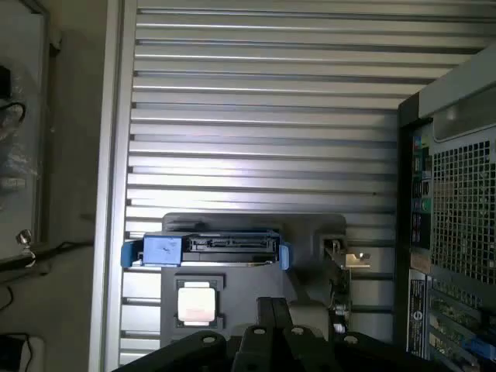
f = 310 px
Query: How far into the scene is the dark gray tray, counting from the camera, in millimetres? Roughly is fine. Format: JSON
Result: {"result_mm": 361}
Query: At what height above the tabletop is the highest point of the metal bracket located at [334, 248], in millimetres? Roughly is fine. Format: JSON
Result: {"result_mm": 128}
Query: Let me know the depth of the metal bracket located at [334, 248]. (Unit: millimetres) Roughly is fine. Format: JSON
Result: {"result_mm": 325}
